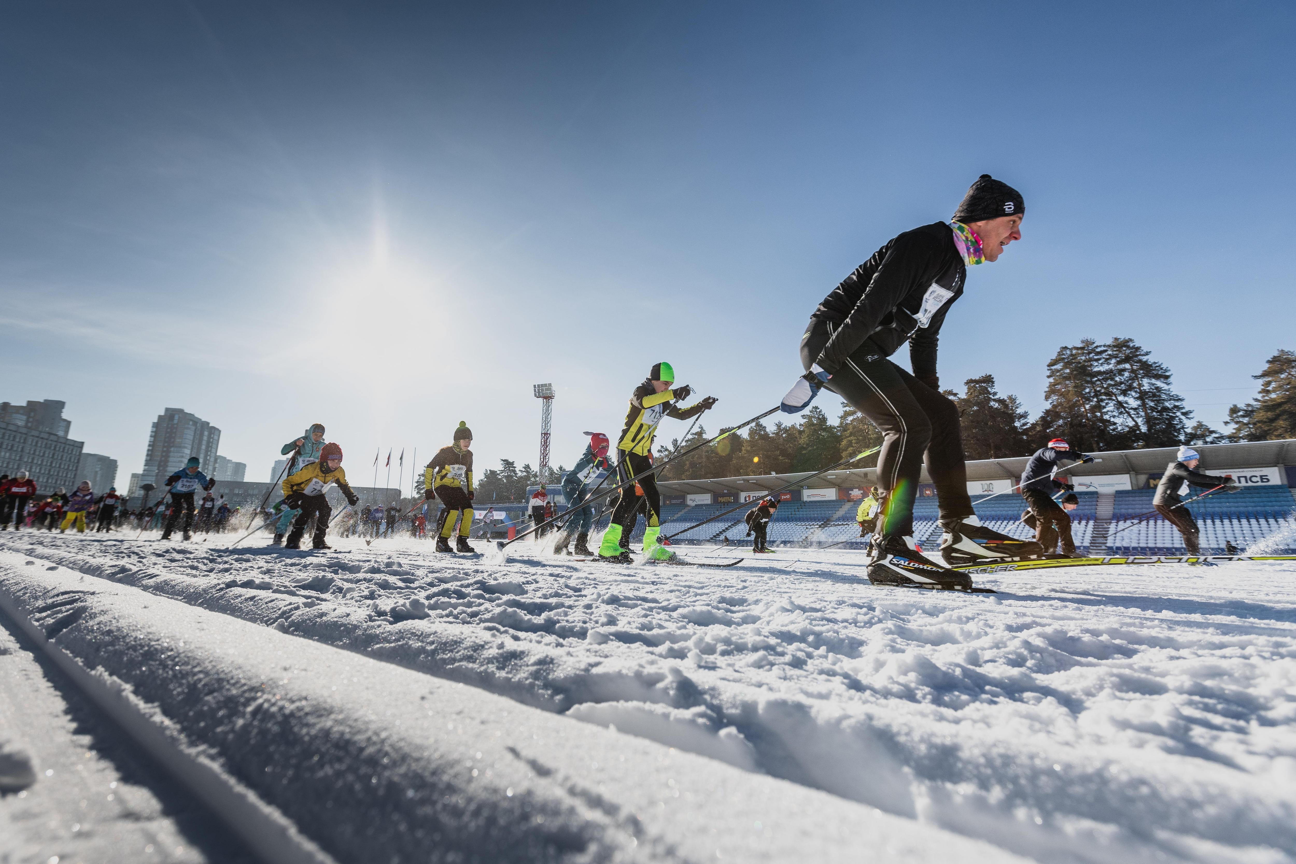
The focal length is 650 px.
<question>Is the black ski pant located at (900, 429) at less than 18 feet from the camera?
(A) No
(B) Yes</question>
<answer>(B) Yes</answer>
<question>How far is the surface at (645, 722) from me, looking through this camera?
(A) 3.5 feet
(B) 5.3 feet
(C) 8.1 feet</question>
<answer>(A) 3.5 feet</answer>
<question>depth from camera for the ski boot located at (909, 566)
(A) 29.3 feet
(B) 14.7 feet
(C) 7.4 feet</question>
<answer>(C) 7.4 feet</answer>
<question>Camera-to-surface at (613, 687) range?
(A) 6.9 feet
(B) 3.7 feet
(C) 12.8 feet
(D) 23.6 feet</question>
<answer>(B) 3.7 feet</answer>
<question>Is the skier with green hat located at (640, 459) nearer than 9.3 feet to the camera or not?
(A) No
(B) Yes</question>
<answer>(A) No</answer>
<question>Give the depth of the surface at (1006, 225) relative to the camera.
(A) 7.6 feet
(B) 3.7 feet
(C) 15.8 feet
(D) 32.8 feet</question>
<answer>(A) 7.6 feet</answer>
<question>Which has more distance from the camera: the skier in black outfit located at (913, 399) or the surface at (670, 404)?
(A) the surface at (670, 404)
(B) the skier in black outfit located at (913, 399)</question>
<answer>(A) the surface at (670, 404)</answer>
